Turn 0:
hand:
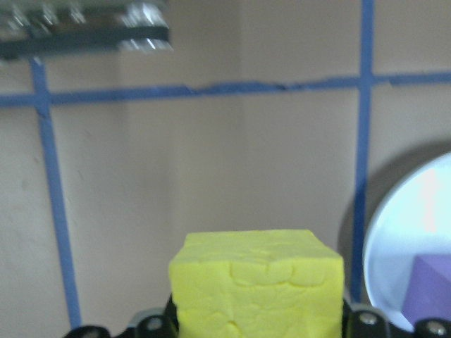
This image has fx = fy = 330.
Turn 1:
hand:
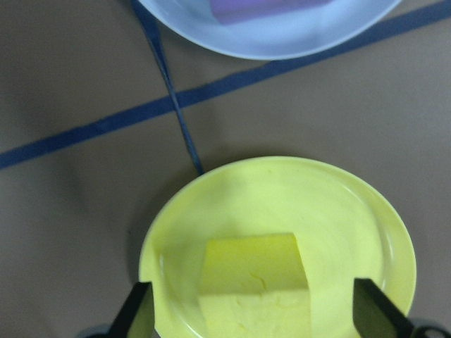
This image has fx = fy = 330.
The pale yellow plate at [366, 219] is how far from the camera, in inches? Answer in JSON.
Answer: {"result_in": 9.3}
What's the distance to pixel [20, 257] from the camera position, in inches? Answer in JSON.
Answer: {"result_in": 10.1}
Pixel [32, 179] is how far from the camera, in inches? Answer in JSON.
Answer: {"result_in": 9.2}
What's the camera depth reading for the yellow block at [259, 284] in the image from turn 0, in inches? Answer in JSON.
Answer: {"result_in": 4.5}
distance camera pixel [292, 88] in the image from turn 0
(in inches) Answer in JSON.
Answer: {"result_in": 10.6}
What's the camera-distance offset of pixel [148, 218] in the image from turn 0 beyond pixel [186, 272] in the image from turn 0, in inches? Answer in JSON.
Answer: {"result_in": 6.7}
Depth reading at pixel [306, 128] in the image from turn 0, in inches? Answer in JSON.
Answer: {"result_in": 10.9}
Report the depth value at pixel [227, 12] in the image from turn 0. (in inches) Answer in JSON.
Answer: {"result_in": 9.8}
